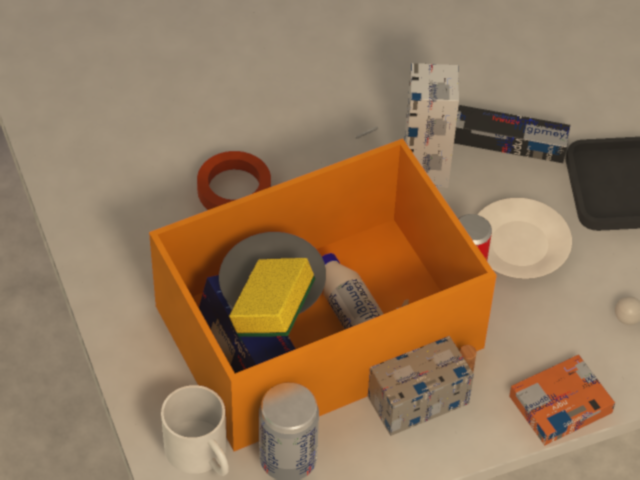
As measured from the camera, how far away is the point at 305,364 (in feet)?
7.43

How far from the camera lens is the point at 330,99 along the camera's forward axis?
8.955 feet

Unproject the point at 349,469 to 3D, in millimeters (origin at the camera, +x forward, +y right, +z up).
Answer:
(2335, 39, -301)

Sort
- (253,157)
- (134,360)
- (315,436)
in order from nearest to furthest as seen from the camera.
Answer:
(315,436), (134,360), (253,157)

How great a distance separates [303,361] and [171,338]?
0.27 m

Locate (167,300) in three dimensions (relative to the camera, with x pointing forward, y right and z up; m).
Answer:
(2.397, -0.205, -0.081)

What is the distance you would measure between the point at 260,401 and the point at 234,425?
49mm

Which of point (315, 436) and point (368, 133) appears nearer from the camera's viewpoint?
point (315, 436)

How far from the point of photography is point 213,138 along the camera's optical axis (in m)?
2.68

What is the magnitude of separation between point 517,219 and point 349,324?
13.05 inches

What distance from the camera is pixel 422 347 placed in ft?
7.76

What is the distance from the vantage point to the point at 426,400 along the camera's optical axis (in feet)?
7.67

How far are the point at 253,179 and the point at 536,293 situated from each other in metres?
0.45

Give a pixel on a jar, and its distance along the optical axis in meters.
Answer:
[288,431], 2.222 meters

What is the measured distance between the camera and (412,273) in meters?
2.53

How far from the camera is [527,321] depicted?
2.48m

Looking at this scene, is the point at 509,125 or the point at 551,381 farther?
the point at 509,125

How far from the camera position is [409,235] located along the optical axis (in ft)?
8.36
